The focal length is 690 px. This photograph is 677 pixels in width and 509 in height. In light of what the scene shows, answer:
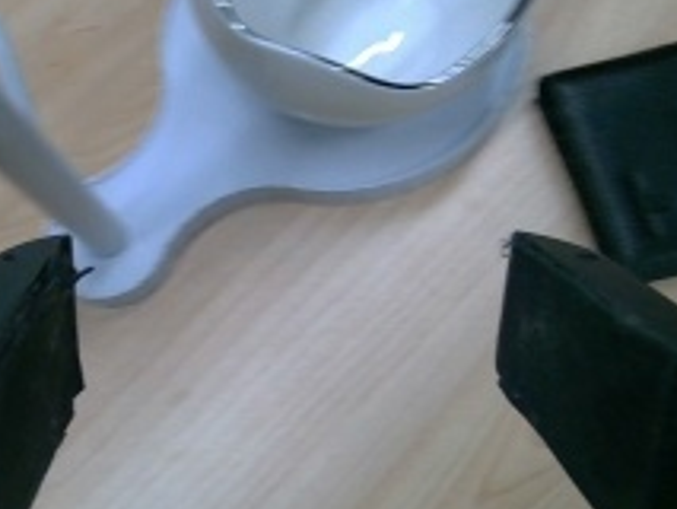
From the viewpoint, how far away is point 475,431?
0.920ft

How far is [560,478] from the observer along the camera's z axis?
275mm

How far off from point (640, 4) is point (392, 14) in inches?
4.41

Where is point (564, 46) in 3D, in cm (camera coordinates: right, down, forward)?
(10.0, -9.4, 33.2)

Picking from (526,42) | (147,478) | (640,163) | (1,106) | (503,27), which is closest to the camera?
(1,106)

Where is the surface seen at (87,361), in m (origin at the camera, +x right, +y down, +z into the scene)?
(-0.110, 0.047, 0.290)

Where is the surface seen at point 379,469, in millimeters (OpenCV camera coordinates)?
(15, 83, 276)

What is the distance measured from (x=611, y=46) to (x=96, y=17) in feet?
0.817

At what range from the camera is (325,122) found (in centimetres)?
27.1

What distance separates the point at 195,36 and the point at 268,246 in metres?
0.110

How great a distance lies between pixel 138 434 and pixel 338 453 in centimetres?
8.3

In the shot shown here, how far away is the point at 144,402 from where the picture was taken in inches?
11.20

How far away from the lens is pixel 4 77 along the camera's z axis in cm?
22.0

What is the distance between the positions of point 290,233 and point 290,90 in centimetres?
7.5

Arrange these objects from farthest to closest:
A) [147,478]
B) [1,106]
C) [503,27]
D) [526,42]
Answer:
[526,42] > [147,478] > [503,27] > [1,106]

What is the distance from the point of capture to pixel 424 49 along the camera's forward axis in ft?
1.034

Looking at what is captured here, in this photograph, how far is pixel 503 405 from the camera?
283 millimetres

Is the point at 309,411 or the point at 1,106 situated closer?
the point at 1,106

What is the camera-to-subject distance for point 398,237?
0.305 meters

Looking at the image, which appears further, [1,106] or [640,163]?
[640,163]

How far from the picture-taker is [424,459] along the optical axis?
0.277 m

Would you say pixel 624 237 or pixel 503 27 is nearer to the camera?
pixel 503 27

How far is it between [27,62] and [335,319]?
21.1 cm
